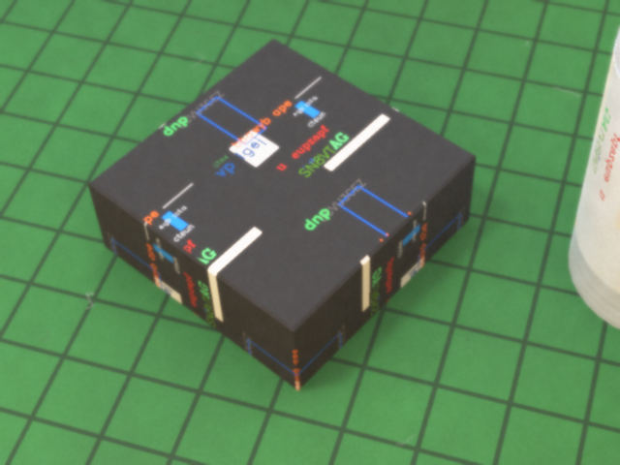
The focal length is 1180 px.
Input: Out of pixel (563,181) and pixel (217,276), which one is the farther away?
Output: pixel (563,181)
Input: Let me know the depth of pixel (114,147). I need it in millimeters.
Output: 374 millimeters
Input: camera to pixel (605,267) distance pls
I need it in millimeters.
Output: 313 millimeters
Input: Pixel (232,137) is how far from the camera? I need it in millimeters.
Output: 335 millimeters
